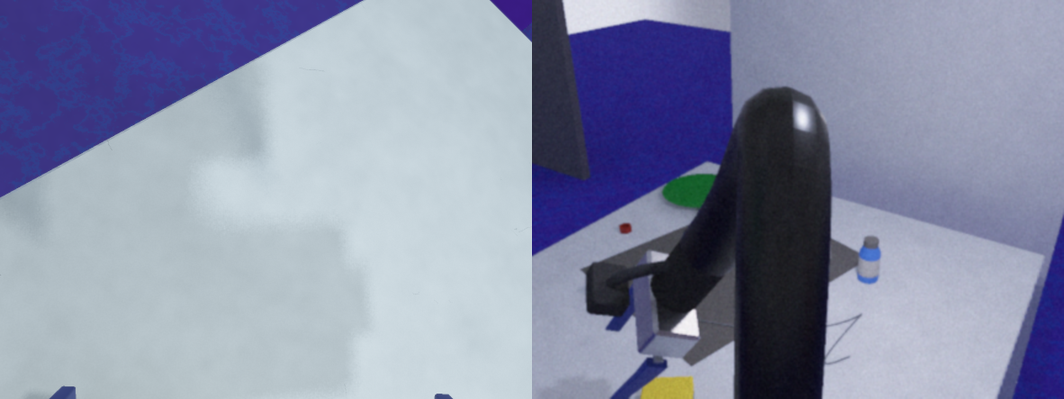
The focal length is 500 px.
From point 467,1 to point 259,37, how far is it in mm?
826

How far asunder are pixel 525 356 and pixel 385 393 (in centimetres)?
11.2

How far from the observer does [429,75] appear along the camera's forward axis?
16.29 inches

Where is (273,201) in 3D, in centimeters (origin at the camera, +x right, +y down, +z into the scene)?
(0.5, 0.2, 31.0)

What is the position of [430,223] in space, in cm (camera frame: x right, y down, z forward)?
(11.3, 1.6, 34.7)

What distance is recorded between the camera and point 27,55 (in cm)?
100.2

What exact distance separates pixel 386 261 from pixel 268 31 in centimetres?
106.0

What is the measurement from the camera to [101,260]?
25.8 centimetres

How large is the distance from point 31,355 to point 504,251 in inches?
12.17

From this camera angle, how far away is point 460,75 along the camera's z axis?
428 mm

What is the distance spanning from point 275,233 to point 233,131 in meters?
0.073

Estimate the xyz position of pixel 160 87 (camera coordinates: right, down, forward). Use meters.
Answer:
(-0.228, -0.242, 1.082)

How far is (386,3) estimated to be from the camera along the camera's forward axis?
1.423 feet

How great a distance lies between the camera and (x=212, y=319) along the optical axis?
26.6cm

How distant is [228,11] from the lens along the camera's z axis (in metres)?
1.249

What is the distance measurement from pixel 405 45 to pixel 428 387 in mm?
270

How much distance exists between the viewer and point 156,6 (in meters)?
1.173

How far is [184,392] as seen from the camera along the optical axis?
0.805ft
